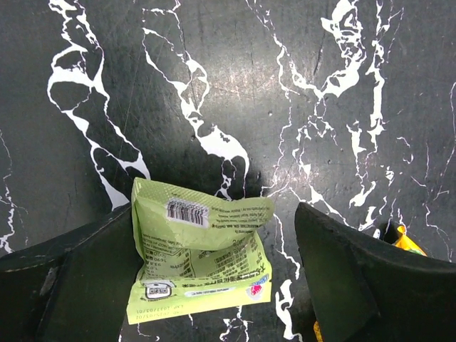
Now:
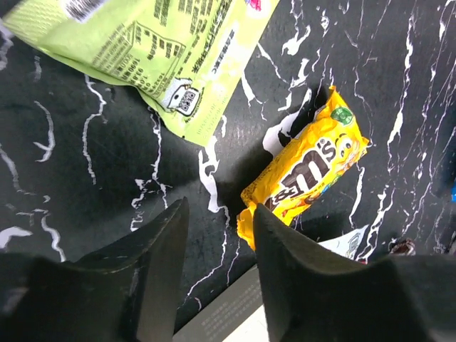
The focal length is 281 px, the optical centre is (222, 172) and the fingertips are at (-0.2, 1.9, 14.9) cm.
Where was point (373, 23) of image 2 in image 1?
[441, 163]
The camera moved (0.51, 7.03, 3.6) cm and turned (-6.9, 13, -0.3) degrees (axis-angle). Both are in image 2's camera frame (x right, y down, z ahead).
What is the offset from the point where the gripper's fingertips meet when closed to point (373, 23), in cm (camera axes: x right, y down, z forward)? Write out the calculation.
In image 1: (441, 163)
Lens distortion: small
With the camera's turn undone = (441, 163) rotated by (6.9, -13, 0.3) degrees = (354, 133)
Parallax in y = 133 - 23 = 110 px
Pixels from centre = 133 - 172 = -39 px
Depth = (focal length * move down - pixels from centre * move ahead) / parallax = (281 * 7.03 - (-39) * 3.6) / 110 = (1975.43 - (-140.4)) / 110 = 2115.83 / 110 = 19.2 cm
Right of the camera ≈ 10.5 cm
Down from the camera ≈ -10.4 cm
From the fingertips = (right, down, depth) - fingertips = (10.5, -10.4, 19.2) - (-0.2, 1.9, 14.9) = (10.7, -12.3, 4.3) cm
Between the fingers? no
